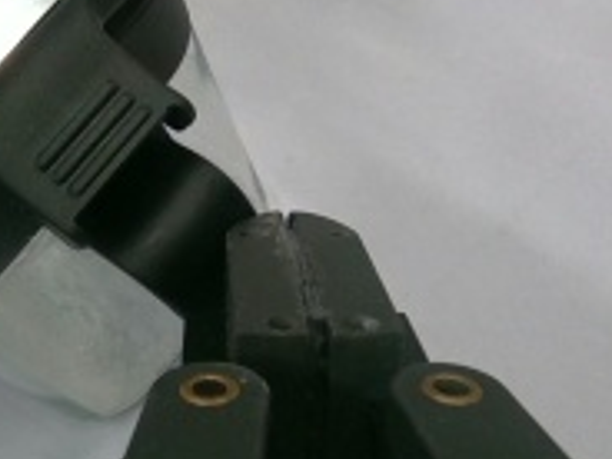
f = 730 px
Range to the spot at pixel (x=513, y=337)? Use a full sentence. From the viewpoint of this photo, the spot at pixel (x=513, y=337) is 155 millimeters away.
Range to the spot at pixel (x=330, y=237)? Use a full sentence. From the viewpoint of this photo, the spot at pixel (x=330, y=237) is 106 millimeters away.
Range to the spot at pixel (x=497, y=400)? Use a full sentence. From the viewpoint of this photo, the spot at pixel (x=497, y=400) is 71 millimeters away.
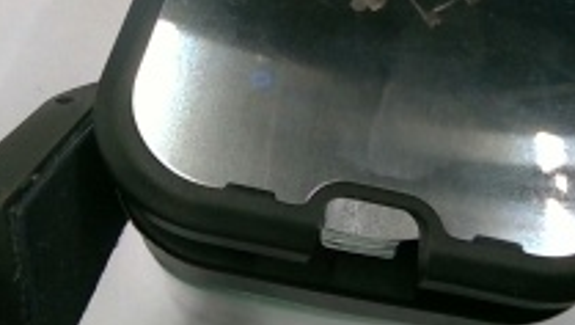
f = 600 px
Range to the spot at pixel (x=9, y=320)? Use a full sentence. From the viewpoint of this photo, the spot at pixel (x=9, y=320) is 74 millimeters away.
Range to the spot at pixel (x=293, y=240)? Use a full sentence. From the viewpoint of this photo, the spot at pixel (x=293, y=240) is 73 millimeters away.
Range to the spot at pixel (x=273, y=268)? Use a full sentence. From the viewpoint of this photo, the spot at pixel (x=273, y=268) is 80 millimeters away.
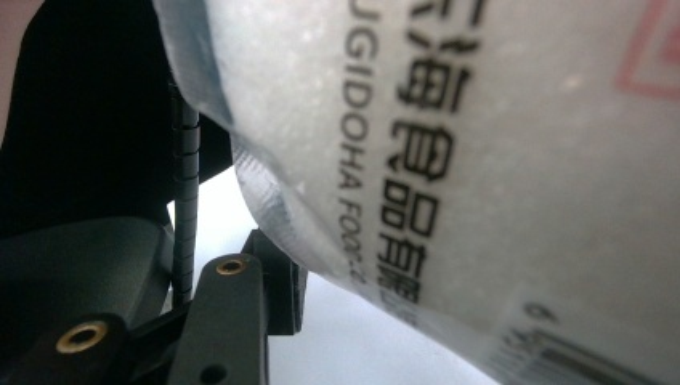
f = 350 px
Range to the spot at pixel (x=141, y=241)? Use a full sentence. From the viewpoint of this photo, the spot at pixel (x=141, y=241) is 179 millimeters away.
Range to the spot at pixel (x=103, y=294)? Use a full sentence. From the viewpoint of this photo, the spot at pixel (x=103, y=294) is 157 millimeters away.
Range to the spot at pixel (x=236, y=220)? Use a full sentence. From the viewpoint of this photo, the spot at pixel (x=236, y=220) is 290 millimeters away.
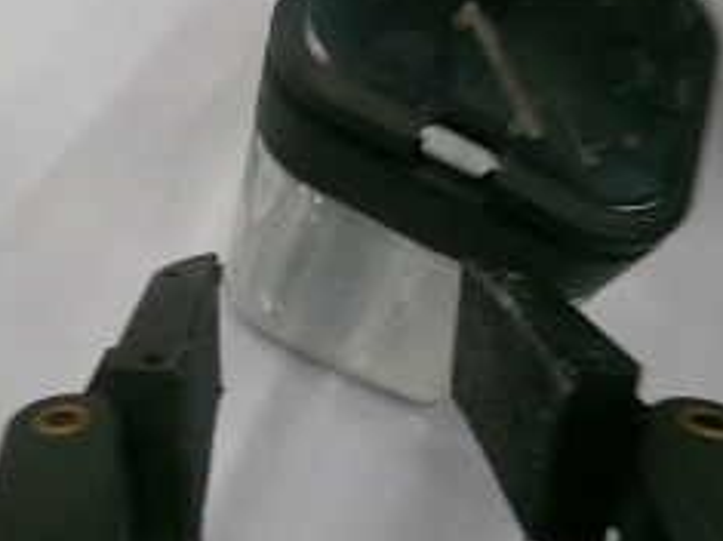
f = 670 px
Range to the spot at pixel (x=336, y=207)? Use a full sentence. From the viewpoint of this photo, the spot at pixel (x=336, y=207) is 127 millimeters away.
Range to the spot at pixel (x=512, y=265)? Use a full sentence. From the viewpoint of this photo, the spot at pixel (x=512, y=265) is 102 millimeters away.
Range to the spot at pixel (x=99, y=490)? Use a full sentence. From the viewpoint of this photo, the spot at pixel (x=99, y=490) is 59 millimeters away.
